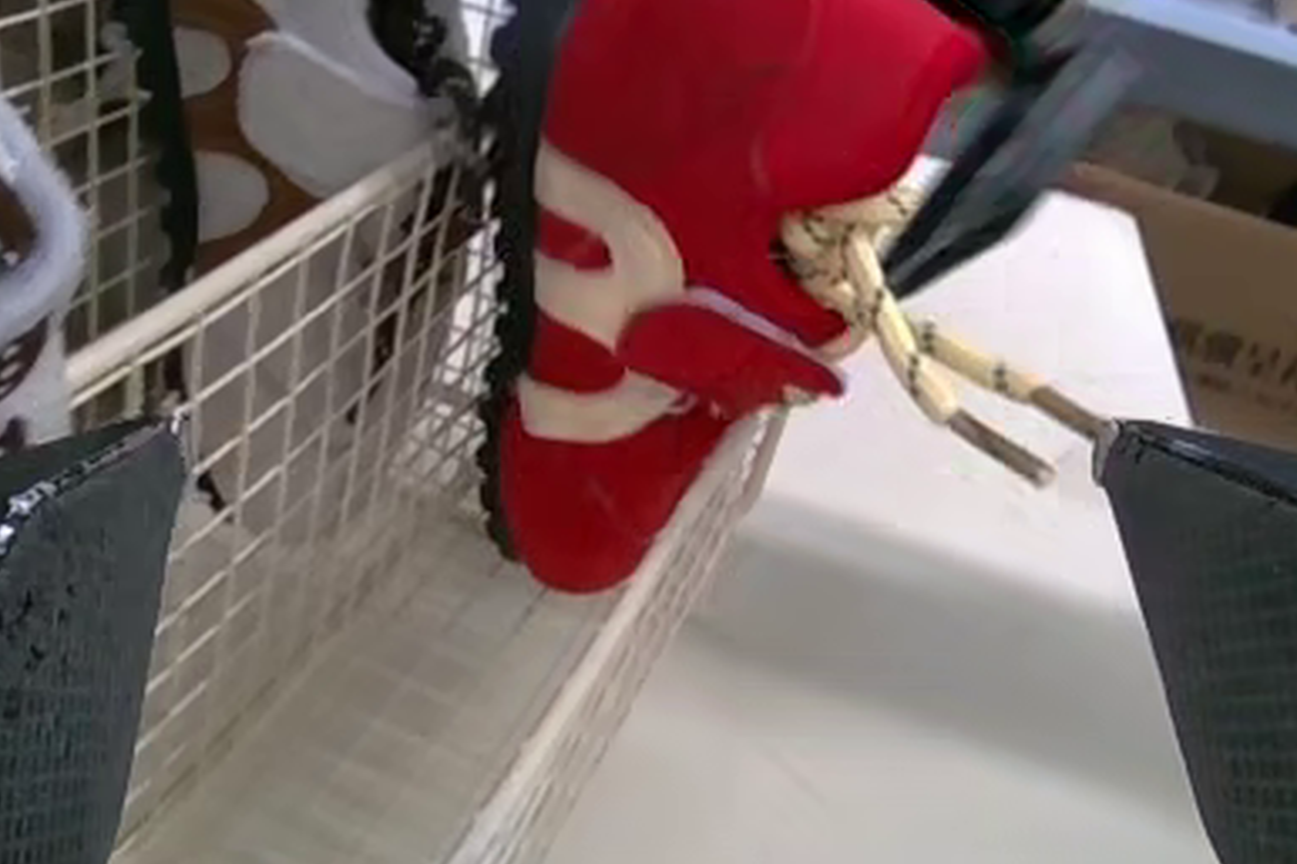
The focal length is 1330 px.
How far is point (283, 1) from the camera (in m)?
0.226
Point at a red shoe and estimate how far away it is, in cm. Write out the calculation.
Location: (717, 72)
Opposite edges: (497, 171), (842, 322)
Size in the image = √((842 − 497)² + (322 − 171)²) = 377 px
Actual size ≈ 6.1 cm
Distance = focal length × actual size ÷ size in the image = 1330 × 6.1 ÷ 377 = 21.5 cm
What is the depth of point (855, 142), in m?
0.195
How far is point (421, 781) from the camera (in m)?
0.302
